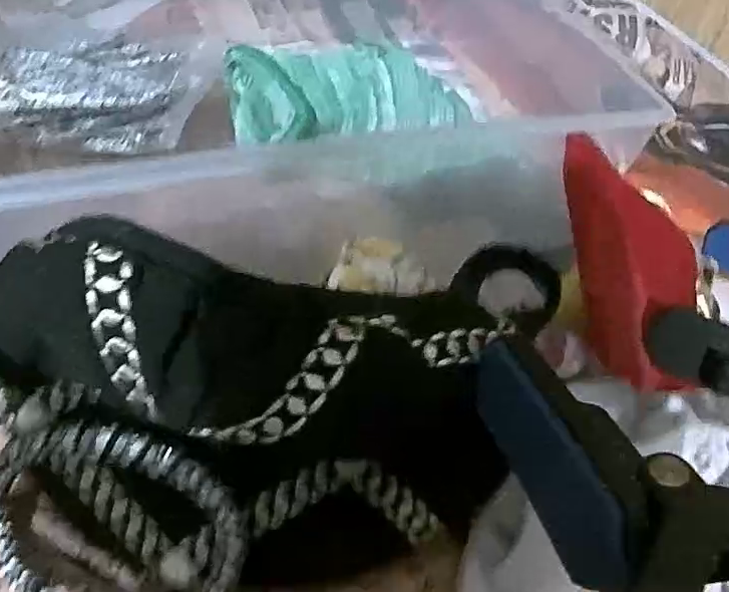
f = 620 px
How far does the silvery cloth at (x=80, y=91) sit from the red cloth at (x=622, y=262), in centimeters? 16.8 centimeters
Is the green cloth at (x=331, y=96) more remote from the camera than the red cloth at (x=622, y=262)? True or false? True
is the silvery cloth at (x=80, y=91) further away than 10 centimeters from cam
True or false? True
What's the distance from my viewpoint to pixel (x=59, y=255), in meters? 0.100 meters
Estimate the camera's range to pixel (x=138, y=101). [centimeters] 18.4 centimeters
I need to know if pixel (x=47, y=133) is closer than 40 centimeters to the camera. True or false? True
